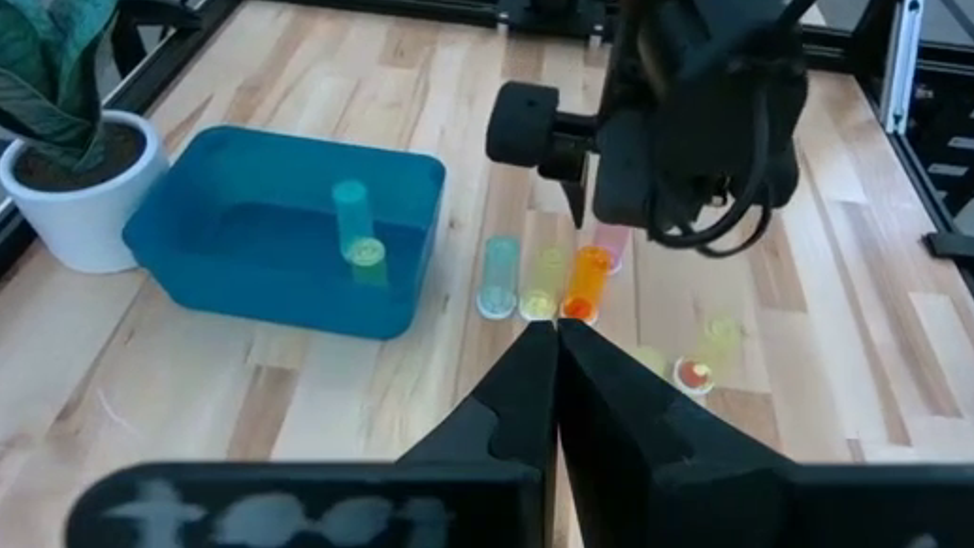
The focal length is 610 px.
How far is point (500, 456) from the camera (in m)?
0.061
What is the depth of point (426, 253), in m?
0.416
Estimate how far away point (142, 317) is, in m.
0.404
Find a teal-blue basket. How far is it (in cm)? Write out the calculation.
Position in the image: (230, 232)
Opposite edges: (265, 319), (296, 138)
Apparent size = √((296 - 265)² + (319 - 138)²) = 184 px
True size ≈ 13.3 cm
Depth = focal length · true size / apparent size = 610 · 13.3 / 184 = 44.1 cm
